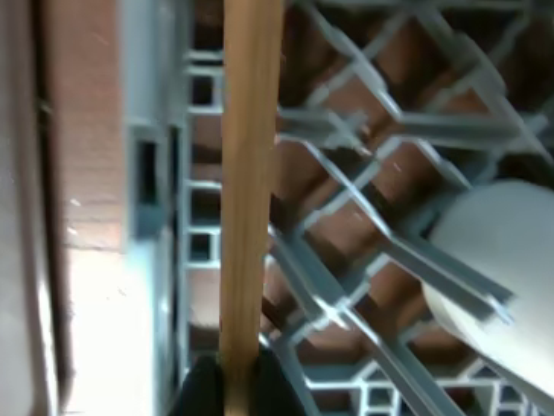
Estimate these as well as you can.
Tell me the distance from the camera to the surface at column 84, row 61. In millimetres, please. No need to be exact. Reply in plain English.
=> Depth: 205 mm.
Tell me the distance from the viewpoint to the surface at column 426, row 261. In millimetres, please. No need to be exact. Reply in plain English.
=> That's 197 mm.
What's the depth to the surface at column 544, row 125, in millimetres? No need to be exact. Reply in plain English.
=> It's about 215 mm away.
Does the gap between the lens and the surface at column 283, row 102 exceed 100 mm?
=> Yes
